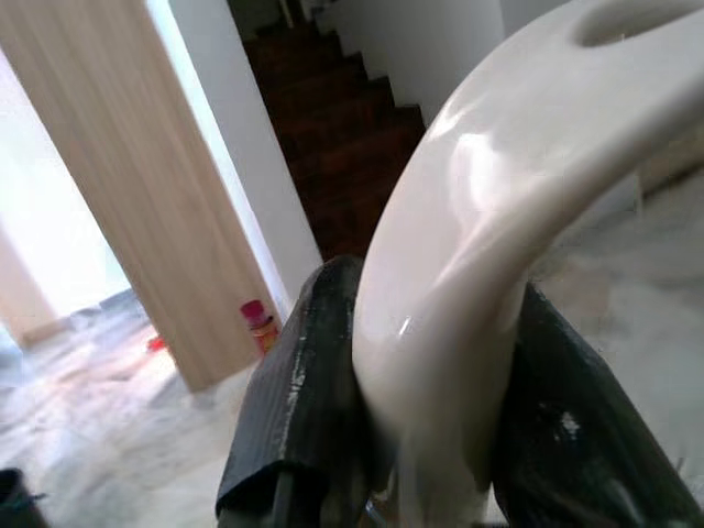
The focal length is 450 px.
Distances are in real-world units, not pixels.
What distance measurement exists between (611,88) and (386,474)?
0.065 meters

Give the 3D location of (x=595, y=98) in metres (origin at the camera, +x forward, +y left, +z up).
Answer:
(0.067, -0.037, 0.024)

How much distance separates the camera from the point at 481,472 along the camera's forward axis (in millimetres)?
65

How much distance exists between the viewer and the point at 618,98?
6.4cm

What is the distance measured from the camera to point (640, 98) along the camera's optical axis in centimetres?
6.2

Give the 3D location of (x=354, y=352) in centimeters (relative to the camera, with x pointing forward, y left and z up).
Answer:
(6.3, 0.0, -1.3)

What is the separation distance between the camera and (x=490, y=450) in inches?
2.50

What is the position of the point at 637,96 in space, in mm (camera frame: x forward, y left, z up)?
(63, -40, 23)

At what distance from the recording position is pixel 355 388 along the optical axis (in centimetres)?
6.2

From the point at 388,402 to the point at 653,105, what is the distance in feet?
0.179

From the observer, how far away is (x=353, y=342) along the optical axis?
6.4 centimetres

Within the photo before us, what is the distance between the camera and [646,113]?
62 mm

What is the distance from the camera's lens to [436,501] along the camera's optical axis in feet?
0.214

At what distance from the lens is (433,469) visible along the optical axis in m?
0.062
